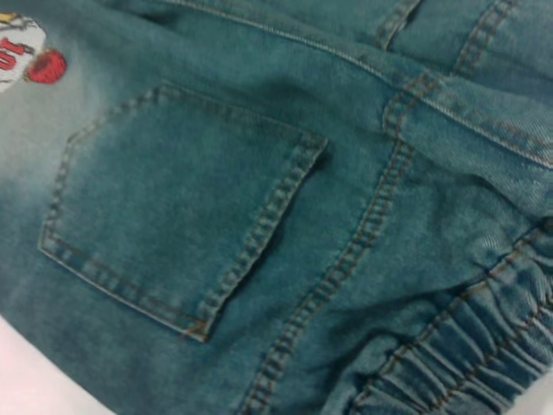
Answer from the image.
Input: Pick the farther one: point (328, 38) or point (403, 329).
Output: Farther: point (328, 38)
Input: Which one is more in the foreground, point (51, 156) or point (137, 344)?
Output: It looks like point (137, 344) is nearer.
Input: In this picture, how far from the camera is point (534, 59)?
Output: I'd estimate 23.0 cm.
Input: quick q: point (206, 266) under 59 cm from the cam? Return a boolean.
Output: true
